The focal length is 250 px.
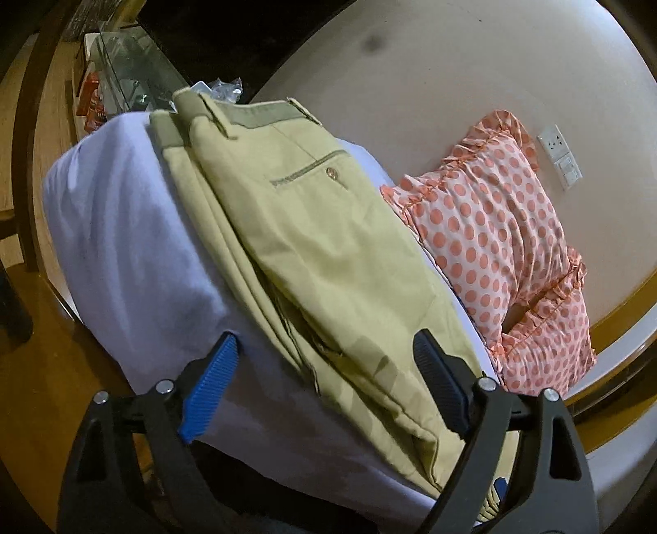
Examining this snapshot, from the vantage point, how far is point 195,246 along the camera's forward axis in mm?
107

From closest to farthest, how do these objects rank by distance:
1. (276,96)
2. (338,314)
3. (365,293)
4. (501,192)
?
(338,314), (365,293), (501,192), (276,96)

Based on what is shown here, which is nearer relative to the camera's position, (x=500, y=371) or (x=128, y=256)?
(x=128, y=256)

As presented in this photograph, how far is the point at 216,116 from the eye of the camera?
126 millimetres

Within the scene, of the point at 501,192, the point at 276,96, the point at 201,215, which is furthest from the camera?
the point at 276,96

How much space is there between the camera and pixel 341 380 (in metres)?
0.11

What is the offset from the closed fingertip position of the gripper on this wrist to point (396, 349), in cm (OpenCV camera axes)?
(4.8, 2.3, 3.6)

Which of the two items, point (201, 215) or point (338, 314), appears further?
point (338, 314)

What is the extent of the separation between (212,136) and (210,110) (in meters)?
0.03

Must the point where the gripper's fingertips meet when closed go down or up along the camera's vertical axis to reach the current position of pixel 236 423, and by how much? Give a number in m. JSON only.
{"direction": "down", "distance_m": 0.064}

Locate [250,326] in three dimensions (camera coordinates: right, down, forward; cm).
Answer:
(-3.5, 2.6, 10.8)

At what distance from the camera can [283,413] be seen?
11.8cm

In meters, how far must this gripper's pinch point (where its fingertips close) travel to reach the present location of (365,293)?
0.05

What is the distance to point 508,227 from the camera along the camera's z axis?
1.516 ft

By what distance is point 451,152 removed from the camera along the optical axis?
535 mm

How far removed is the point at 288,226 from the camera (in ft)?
0.43

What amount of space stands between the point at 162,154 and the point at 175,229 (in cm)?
4.9

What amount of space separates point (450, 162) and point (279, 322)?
0.60 meters

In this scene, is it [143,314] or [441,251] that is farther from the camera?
[441,251]

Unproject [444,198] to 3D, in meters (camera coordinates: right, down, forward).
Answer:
(0.233, -0.140, 0.451)

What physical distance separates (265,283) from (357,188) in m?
0.13

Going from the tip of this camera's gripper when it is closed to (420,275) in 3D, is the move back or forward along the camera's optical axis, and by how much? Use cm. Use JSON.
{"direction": "forward", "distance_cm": 10.0}

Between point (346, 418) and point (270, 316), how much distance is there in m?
0.06

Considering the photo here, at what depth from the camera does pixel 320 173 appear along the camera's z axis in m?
0.19

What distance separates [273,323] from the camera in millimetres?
107

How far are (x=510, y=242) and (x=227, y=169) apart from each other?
23.46 inches

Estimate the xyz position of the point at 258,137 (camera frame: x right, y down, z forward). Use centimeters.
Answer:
(-5.4, -10.1, 17.1)
